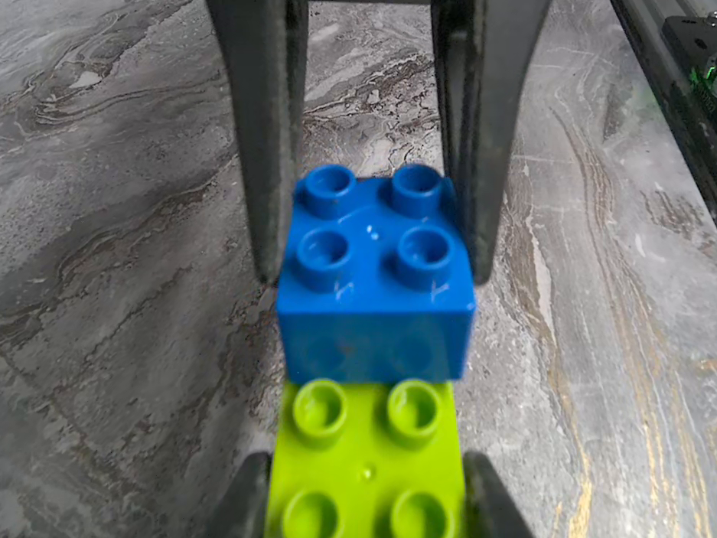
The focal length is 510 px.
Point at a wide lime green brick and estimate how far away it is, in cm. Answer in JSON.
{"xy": [369, 465], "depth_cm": 8.2}
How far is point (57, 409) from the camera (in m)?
0.20
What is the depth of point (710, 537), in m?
0.17
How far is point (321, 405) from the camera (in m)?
0.09
